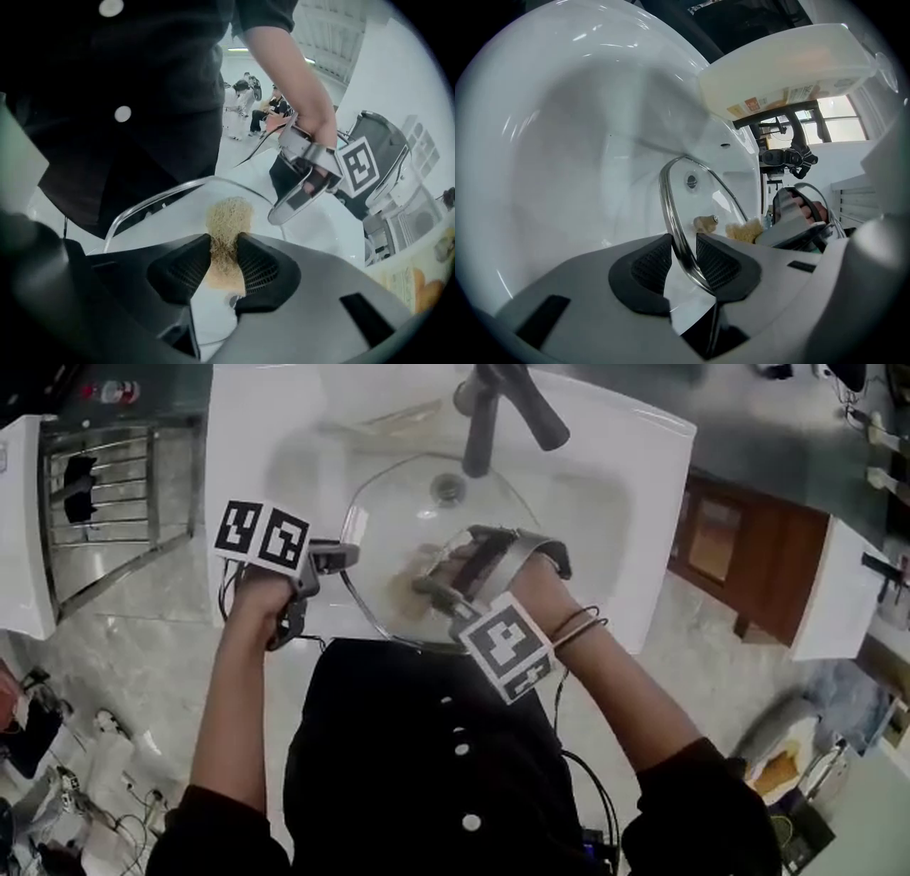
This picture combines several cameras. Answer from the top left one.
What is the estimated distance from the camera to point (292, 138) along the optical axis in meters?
0.144

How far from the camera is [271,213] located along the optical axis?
0.160 meters

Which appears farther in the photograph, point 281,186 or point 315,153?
point 281,186

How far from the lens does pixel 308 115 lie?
0.411 ft

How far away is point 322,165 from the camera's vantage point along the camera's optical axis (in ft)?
0.374

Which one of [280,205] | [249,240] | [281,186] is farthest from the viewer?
[281,186]

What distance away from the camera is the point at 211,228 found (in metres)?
0.100

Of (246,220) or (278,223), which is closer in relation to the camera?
(246,220)

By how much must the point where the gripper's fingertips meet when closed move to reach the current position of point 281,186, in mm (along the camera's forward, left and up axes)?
(84, -109, 39)

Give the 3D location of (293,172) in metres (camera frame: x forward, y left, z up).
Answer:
(0.170, -0.115, 0.012)

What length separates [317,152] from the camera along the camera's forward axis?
0.117 m

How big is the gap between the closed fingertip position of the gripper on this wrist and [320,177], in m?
0.149

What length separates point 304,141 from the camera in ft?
0.441

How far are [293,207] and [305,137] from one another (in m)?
0.111

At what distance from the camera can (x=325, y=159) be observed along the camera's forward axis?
0.365 feet

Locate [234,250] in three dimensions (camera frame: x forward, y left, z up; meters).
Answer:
(0.099, -0.008, -0.074)

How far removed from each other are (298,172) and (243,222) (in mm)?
133

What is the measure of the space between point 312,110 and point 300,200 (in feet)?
0.445

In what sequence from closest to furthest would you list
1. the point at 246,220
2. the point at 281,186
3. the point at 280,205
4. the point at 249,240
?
the point at 249,240, the point at 246,220, the point at 280,205, the point at 281,186

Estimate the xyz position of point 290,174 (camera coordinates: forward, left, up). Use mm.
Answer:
(174, -113, 9)

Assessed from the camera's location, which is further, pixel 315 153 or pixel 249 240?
pixel 315 153

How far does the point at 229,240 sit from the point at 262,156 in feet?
0.856

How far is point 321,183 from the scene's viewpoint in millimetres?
122

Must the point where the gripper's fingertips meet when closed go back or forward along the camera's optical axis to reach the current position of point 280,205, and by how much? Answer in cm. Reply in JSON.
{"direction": "forward", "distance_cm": 4.3}

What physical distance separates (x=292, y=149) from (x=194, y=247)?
0.177 meters

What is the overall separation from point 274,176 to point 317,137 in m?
0.105
